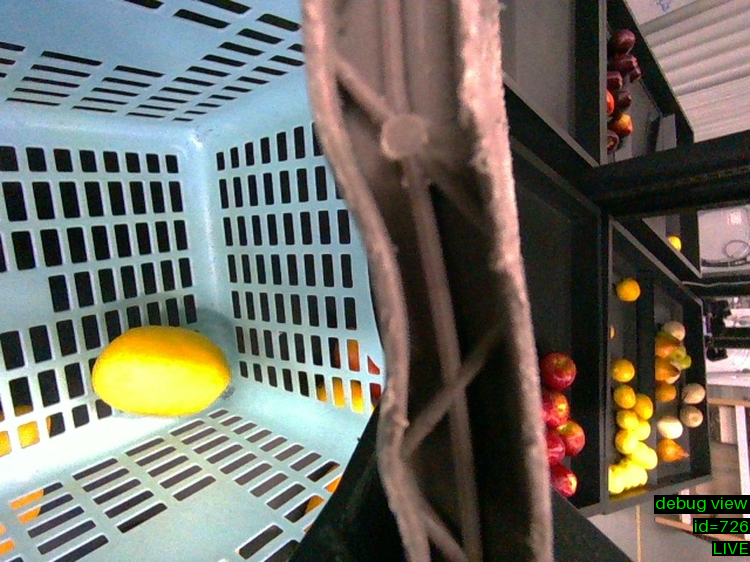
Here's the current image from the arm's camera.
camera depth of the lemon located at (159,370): 10.4 inches
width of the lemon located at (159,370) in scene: 2.1 inches
